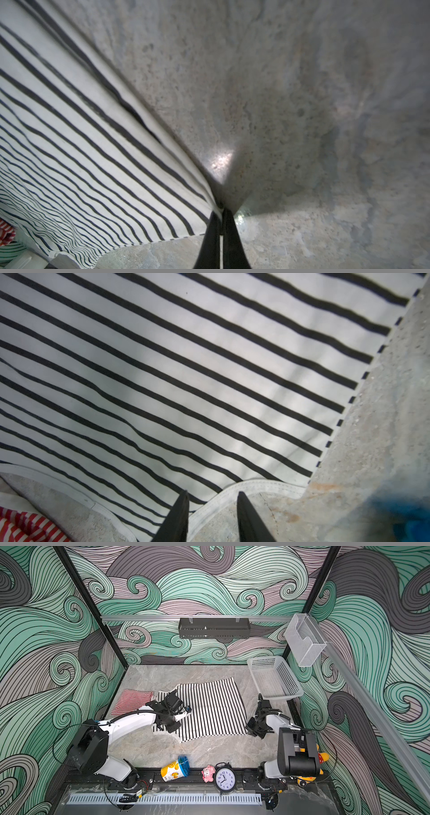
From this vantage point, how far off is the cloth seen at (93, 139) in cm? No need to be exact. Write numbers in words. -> ten centimetres
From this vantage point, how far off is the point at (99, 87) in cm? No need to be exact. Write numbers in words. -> seven centimetres
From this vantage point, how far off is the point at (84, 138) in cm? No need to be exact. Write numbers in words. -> ten centimetres
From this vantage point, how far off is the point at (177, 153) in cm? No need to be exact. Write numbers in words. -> eight centimetres
